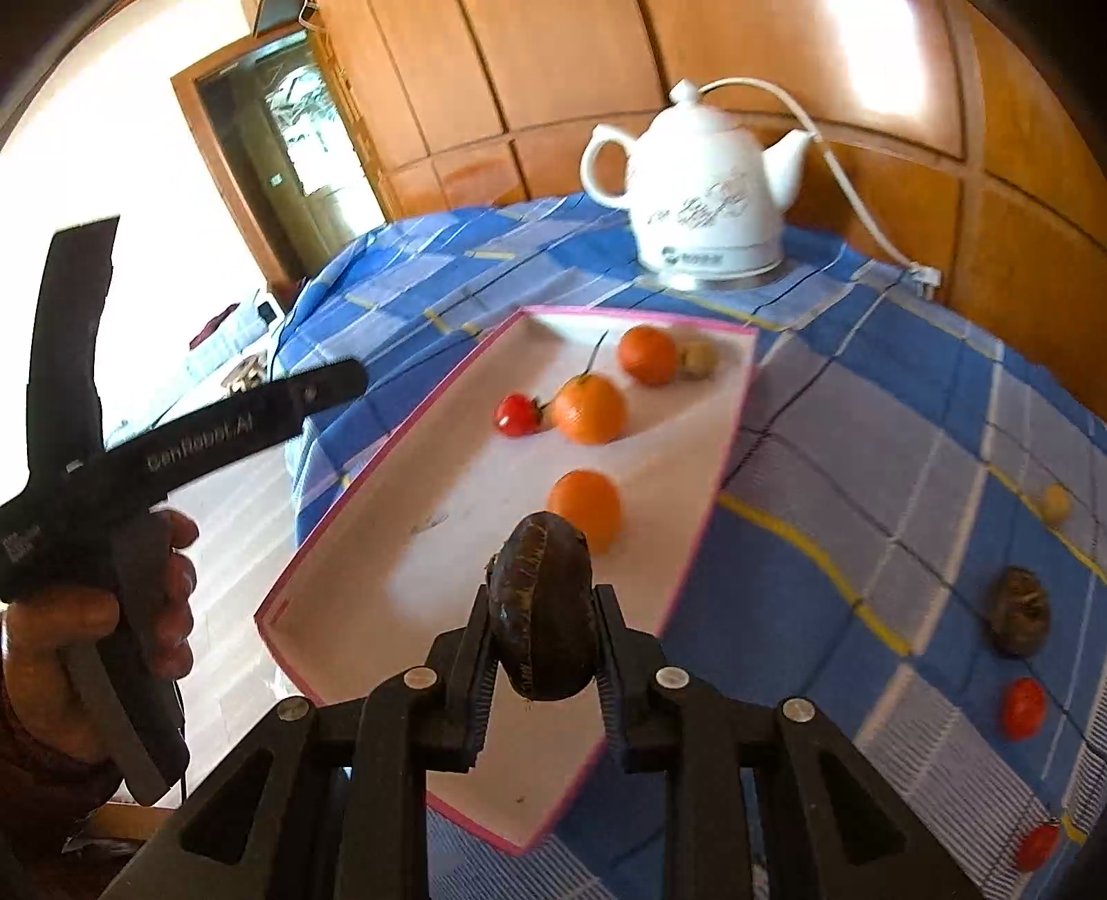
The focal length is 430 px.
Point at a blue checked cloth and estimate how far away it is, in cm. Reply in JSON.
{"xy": [897, 442], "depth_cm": 18.9}
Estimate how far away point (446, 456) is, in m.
0.270
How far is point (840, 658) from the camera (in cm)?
13.3
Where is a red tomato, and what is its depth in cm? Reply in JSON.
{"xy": [517, 414], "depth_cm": 24.9}
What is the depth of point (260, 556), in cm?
104.5
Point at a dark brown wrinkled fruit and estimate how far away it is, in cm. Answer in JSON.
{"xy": [540, 576], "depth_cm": 9.2}
